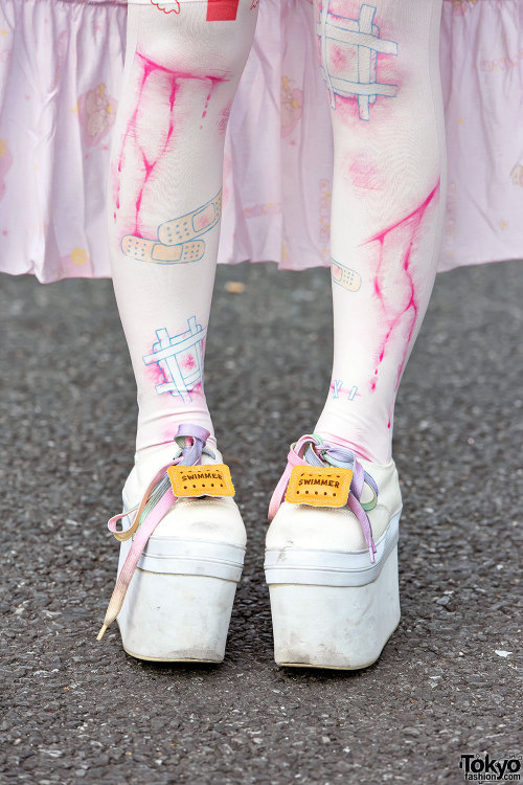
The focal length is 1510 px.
gripper aperture needed for the thick shoe sole seen at column 333, row 607? In m, please. Format: JSON

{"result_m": 0.11}

Depth reading at the thick shoe sole seen at column 333, row 607? In m, please. Format: JSON

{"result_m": 1.30}

Quick one: depth of the yellow shoe tag seen at column 319, row 486? In m, please. Format: JSON

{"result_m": 1.32}

Is the breadth of the scuffed white shoe seen at column 178, row 553 smaller than 0.2 m? Format: JSON

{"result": true}

Give the true size of the yellow shoe tag seen at column 319, row 486 along its longest axis. In m, please. Format: JSON

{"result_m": 0.06}

Estimate, in the real 3D scene, the distance from the shoelace seen at column 152, row 512 to the yellow shoe tag seen at column 319, row 486. In m, please. Format: JSON

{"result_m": 0.15}

